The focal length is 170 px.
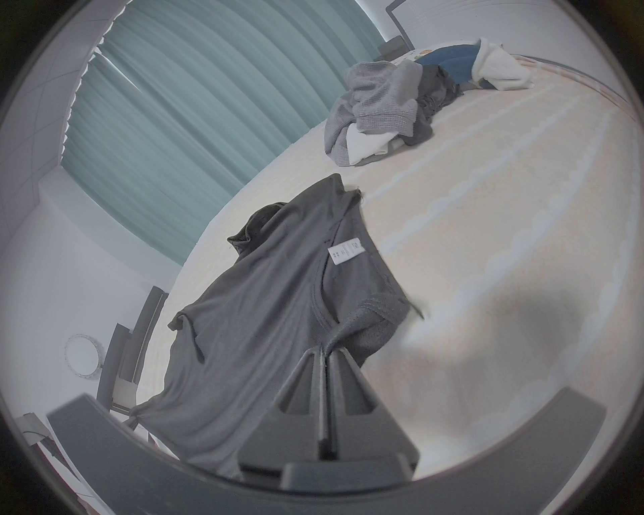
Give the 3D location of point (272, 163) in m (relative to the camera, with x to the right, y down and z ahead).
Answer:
(-0.308, -0.602, 1.000)

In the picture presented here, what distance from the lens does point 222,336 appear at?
0.22 meters

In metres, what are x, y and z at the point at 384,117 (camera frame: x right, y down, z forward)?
(0.083, -0.186, 0.183)

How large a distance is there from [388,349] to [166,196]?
87.18 inches

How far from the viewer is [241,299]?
23.4cm

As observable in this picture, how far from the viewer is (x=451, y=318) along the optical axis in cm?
9.0

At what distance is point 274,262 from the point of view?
23.2cm

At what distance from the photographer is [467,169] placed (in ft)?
0.44

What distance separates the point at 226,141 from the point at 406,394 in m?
1.72

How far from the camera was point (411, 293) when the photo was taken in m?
0.12

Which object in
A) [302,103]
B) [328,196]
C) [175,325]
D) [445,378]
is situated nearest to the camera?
[445,378]

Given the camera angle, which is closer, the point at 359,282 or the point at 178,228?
the point at 359,282

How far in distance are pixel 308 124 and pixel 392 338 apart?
1535 millimetres

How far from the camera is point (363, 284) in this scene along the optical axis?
136 mm

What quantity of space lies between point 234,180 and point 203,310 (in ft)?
4.87

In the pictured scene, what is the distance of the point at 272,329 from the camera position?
0.552ft

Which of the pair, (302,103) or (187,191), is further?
(187,191)

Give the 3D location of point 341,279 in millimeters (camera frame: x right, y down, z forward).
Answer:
(17, 18, 149)

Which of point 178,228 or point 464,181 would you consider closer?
point 464,181

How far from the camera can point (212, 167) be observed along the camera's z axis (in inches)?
50.84

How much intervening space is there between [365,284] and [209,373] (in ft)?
0.79

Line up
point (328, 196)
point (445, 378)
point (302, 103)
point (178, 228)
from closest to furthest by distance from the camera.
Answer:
point (445, 378), point (328, 196), point (302, 103), point (178, 228)

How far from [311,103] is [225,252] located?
1312mm
